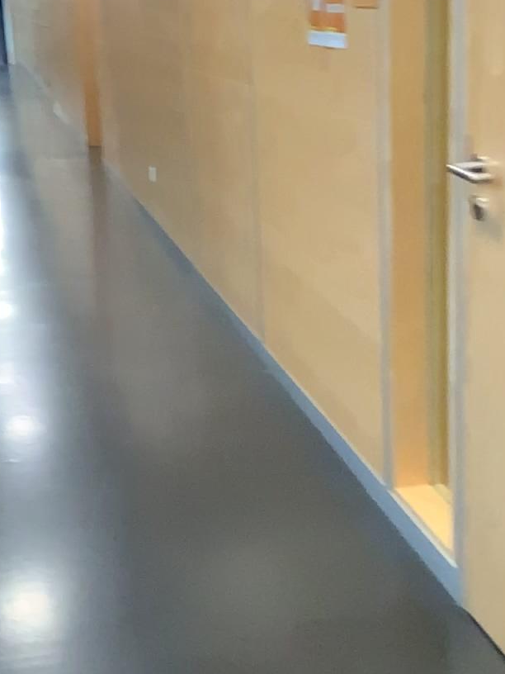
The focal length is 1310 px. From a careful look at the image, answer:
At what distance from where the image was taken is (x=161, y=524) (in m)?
3.60

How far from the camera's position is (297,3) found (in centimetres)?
405

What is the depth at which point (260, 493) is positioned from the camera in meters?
3.79

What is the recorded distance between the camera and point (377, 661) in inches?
113

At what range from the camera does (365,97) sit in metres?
3.51

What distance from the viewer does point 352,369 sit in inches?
150

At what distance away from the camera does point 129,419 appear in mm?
4449

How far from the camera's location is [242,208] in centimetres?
500
